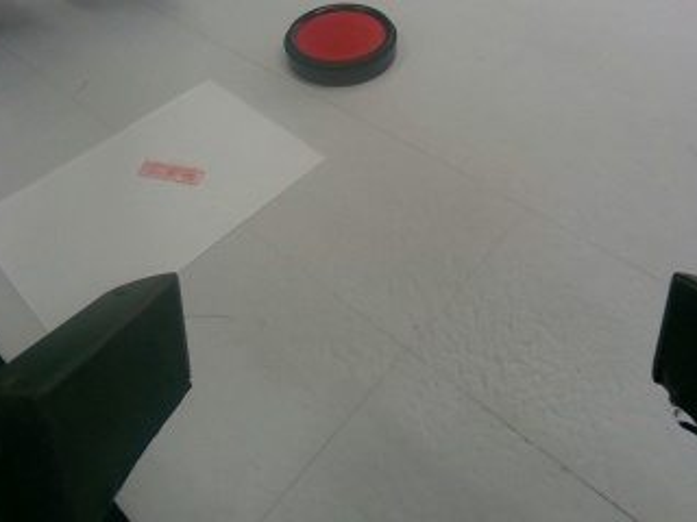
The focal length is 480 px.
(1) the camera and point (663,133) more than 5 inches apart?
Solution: Yep.
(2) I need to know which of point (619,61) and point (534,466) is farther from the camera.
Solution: Point (619,61).
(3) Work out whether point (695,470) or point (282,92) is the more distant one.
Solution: Point (282,92).
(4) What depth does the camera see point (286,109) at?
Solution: 11 inches.
